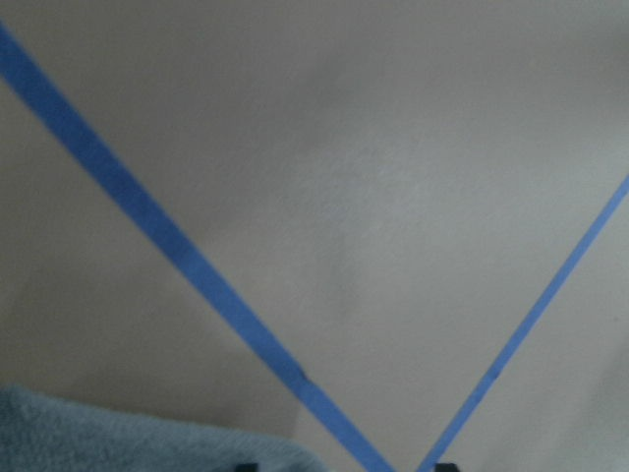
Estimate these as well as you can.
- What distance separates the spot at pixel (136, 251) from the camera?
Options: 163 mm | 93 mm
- 163 mm
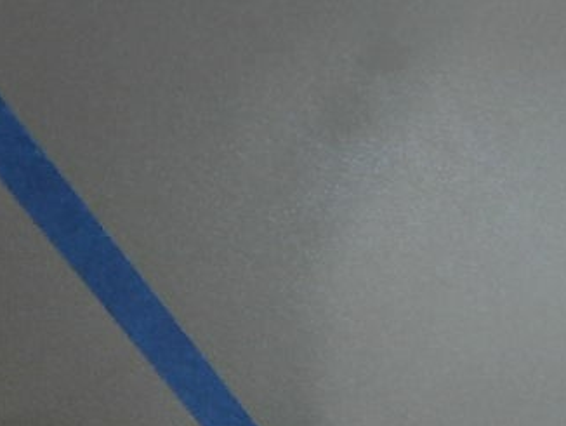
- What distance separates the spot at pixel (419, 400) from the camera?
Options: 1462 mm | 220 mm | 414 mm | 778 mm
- 220 mm
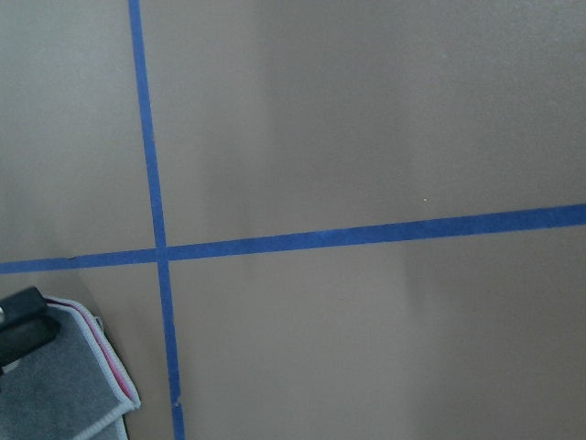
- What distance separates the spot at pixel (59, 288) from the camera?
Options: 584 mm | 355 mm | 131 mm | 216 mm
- 355 mm
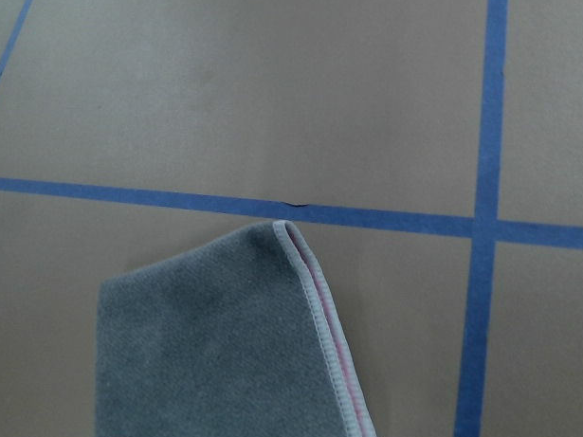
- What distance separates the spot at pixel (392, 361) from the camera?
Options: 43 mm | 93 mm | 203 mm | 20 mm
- 203 mm
